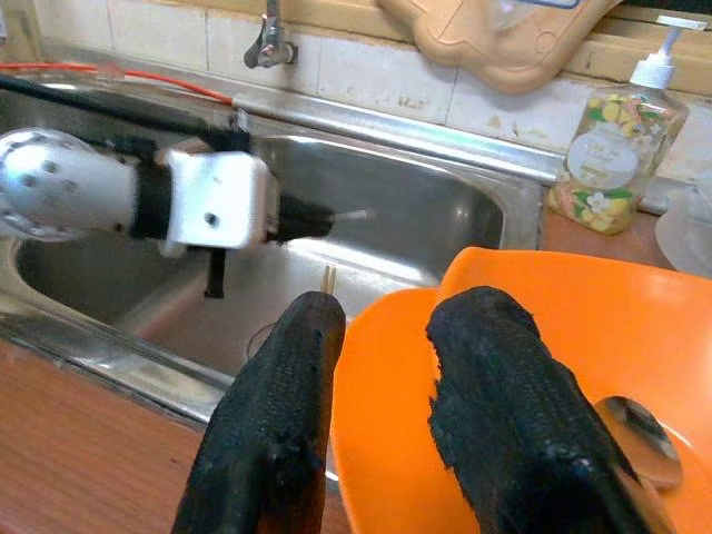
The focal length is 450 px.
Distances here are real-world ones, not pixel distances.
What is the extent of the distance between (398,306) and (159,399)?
5.03 inches

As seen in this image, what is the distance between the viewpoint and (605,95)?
40.5 centimetres

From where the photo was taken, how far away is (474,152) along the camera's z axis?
1.815 ft

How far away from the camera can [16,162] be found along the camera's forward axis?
0.745ft

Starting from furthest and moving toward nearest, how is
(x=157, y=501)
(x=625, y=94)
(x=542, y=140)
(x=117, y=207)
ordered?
(x=542, y=140) > (x=625, y=94) > (x=117, y=207) > (x=157, y=501)

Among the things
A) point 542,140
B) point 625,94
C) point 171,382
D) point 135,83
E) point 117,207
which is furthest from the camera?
point 135,83

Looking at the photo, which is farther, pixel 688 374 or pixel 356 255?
pixel 356 255

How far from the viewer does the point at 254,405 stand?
2.55 inches

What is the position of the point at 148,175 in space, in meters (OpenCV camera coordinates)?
(-0.119, -0.050, 0.255)

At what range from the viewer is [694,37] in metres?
0.477

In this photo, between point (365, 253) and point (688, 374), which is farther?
point (365, 253)

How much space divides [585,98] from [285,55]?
0.379 metres

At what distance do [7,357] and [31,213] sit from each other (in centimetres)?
7.3

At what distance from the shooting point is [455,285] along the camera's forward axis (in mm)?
204

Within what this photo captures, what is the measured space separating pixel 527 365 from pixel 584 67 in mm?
543

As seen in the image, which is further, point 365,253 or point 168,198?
point 365,253

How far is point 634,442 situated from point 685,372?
0.054 meters

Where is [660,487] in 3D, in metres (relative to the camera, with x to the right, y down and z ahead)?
(0.129, 0.096, 0.191)

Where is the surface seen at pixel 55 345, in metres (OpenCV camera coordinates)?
(-0.153, 0.042, 0.226)

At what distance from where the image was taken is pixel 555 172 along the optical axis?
52.4cm

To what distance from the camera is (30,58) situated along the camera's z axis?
2.381ft

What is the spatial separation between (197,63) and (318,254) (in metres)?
0.365

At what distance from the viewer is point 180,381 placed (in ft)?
0.714
